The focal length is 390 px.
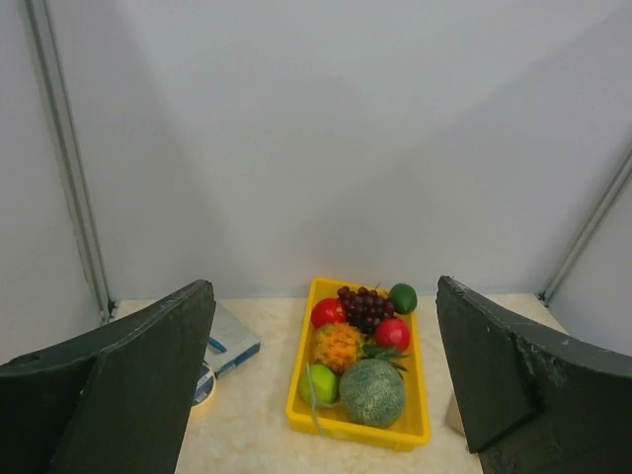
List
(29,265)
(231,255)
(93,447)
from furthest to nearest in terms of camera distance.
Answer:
1. (231,255)
2. (29,265)
3. (93,447)

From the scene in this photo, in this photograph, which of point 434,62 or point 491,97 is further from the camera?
point 491,97

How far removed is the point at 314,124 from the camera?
74.2 cm

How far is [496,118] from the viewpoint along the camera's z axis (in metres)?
0.80

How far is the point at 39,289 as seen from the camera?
61.2 centimetres

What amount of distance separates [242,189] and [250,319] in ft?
0.99

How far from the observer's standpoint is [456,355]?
12.5cm

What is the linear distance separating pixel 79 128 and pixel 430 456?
0.85m

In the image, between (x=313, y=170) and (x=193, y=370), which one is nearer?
(x=193, y=370)

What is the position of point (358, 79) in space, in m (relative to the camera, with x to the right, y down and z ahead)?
(0.070, -0.291, 0.709)

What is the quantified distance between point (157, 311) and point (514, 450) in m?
0.10

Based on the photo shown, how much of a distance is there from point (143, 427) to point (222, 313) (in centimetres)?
79.0

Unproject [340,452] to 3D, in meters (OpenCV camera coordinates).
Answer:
(0.033, 0.370, 0.659)

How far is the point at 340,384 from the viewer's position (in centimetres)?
68.1

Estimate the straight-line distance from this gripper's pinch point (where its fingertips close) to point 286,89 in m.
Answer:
0.62

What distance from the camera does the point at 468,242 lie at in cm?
98.5

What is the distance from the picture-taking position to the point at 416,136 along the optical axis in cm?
79.3

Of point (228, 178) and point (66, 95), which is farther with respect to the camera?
point (228, 178)

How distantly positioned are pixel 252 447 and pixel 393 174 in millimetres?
593

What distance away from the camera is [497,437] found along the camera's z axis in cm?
9.5

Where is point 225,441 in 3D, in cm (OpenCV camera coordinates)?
(-16.2, 34.6, 64.9)

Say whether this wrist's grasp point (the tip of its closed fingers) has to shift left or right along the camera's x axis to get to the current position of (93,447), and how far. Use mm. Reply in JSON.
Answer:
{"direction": "left", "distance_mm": 45}

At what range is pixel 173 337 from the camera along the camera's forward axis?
10.9 centimetres

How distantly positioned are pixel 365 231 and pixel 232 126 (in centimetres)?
38.1

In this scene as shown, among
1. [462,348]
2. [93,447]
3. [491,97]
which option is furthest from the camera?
[491,97]

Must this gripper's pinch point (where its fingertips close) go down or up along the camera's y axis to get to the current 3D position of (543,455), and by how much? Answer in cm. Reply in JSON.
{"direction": "down", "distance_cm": 2.4}

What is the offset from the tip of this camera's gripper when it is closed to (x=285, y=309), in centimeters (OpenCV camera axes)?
(-8.5, 15.3, 77.5)
